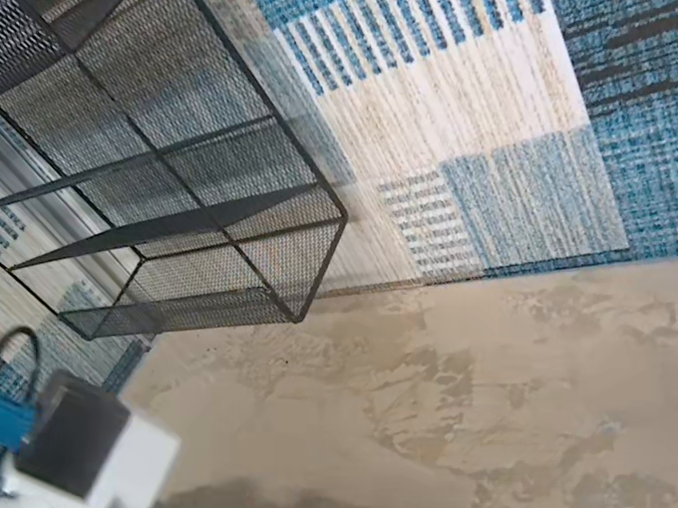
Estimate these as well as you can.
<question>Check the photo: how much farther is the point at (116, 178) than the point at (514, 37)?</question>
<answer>257 millimeters farther.</answer>
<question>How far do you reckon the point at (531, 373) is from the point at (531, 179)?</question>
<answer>approx 149 millimeters</answer>
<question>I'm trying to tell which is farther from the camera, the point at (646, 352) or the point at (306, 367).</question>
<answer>The point at (306, 367) is farther.</answer>
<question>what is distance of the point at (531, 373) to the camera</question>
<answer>490 millimeters, roughly.</answer>
